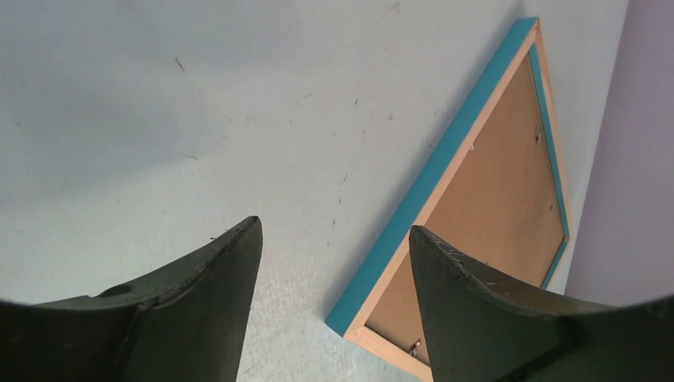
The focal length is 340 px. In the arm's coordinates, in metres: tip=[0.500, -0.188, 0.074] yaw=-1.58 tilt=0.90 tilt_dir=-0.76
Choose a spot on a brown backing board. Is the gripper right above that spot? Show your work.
Brown backing board: at (494, 216)
Going straight down, the gripper lands at: (267, 202)
Offset right in the image ≈ 0.284 m
Offset up in the image ≈ -0.076 m
Image right, in the arm's axes = (cos(yaw), sin(yaw)) = (cos(-1.58), sin(-1.58)) = (-0.009, -1.000)
Image up, in the arm's axes = (-sin(yaw), cos(yaw)) = (1.000, -0.009)
Move = offset right × image right + offset up × image up = 0.284 × (-0.009, -1.000) + (-0.076) × (1.000, -0.009) = (-0.079, -0.283) m
New position = tip + move = (0.500, -0.188) + (-0.079, -0.283) = (0.421, -0.471) m
Distance to move = √((-0.079)² + (-0.283)²) = 0.294 m
Lined up (within 0.02 m)? 0.294 ≥ 0.02, so no
